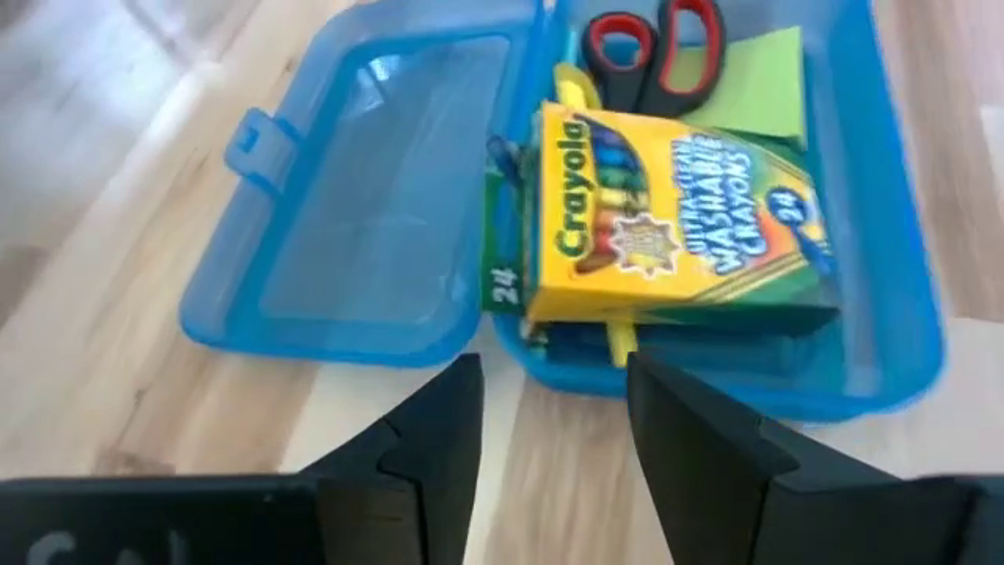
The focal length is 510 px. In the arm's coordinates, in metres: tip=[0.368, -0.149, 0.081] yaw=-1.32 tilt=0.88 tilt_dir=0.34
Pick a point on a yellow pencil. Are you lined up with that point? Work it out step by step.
Yellow pencil: pixel (620, 339)
Going straight down, the gripper lands at: (560, 461)
Offset right in the picture ≈ 0.023 m
Offset up in the picture ≈ 0.036 m
Picture right, in the arm's axes = (cos(yaw), sin(yaw)) = (cos(-1.32), sin(-1.32)) = (0.248, -0.969)
Picture up, in the arm's axes = (-sin(yaw), cos(yaw)) = (0.969, 0.248)
Move = offset right · picture right + offset up · picture up = 0.023 · (0.248, -0.969) + 0.036 · (0.969, 0.248) = (0.041, -0.013) m
Target = tip + move = (0.368, -0.149) + (0.041, -0.013) = (0.409, -0.162) m
Length of the move = √(0.041² + (-0.013)²) = 0.043 m
Lined up (within 0.02 m)? 0.043 ≥ 0.02, so no
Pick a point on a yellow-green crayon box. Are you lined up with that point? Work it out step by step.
Yellow-green crayon box: pixel (675, 236)
Going straight down, the gripper lands at: (560, 461)
Offset right in the picture ≈ 0.041 m
Offset up in the picture ≈ 0.061 m
Picture right, in the arm's axes = (cos(yaw), sin(yaw)) = (cos(-1.32), sin(-1.32)) = (0.248, -0.969)
Picture up, in the arm's axes = (-sin(yaw), cos(yaw)) = (0.969, 0.248)
Move = offset right · picture right + offset up · picture up = 0.041 · (0.248, -0.969) + 0.061 · (0.969, 0.248) = (0.069, -0.025) m
Target = tip + move = (0.368, -0.149) + (0.069, -0.025) = (0.437, -0.174) m
Length of the move = √(0.069² + (-0.025)²) = 0.073 m
Lined up (within 0.02 m)? 0.073 ≥ 0.02, so no
